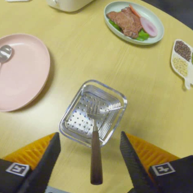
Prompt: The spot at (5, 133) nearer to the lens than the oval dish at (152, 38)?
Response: Yes

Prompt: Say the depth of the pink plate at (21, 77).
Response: 276 mm

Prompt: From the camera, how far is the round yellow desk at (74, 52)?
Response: 313 mm

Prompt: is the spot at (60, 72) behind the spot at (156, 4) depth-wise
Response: No

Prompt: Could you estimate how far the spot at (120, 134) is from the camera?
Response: 294 mm

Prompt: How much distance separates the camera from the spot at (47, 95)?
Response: 286 mm

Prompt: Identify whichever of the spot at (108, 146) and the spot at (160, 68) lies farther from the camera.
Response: The spot at (160, 68)

